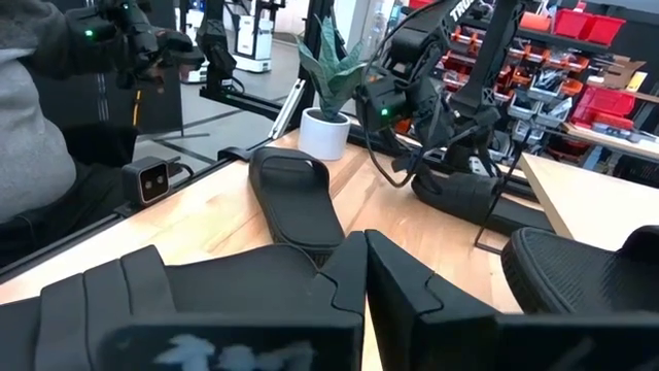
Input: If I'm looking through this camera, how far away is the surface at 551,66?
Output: Close to 177.1 centimeters.
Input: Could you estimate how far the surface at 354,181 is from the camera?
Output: Somewhere near 57.6 centimeters.
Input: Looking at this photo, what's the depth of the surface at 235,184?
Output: I'd say 49.5 centimeters.
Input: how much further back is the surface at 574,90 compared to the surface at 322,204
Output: My estimate is 132.2 centimeters.
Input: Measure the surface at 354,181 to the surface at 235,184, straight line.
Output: Best guess: 20.0 centimeters.
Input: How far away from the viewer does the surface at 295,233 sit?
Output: It's roughly 37.1 centimeters from the lens.
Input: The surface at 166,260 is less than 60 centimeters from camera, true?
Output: Yes
